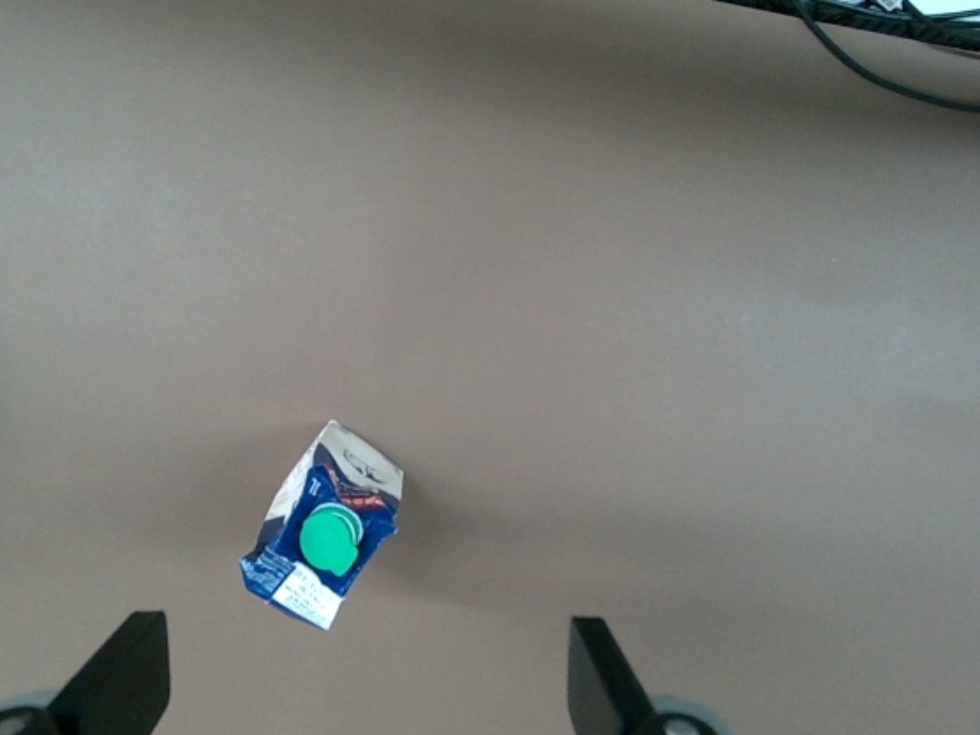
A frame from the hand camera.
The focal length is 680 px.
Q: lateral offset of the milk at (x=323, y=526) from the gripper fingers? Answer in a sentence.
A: The lateral shift required before the jaws line up with the milk at (x=323, y=526) is 4.0 cm to the left.
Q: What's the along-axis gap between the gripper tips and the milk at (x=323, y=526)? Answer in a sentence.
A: Counting only the direction the gripper points, the milk at (x=323, y=526) is ahead of the jaw tips by 20.3 cm.
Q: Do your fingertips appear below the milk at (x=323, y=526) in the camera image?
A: Yes.
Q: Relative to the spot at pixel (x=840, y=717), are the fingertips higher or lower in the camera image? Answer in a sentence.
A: In the camera image, the fingertips appear higher than the spot at pixel (x=840, y=717).
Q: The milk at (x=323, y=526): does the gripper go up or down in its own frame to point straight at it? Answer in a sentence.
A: In the gripper's frame, pointing straight at the milk at (x=323, y=526) requires the gripper to move down.
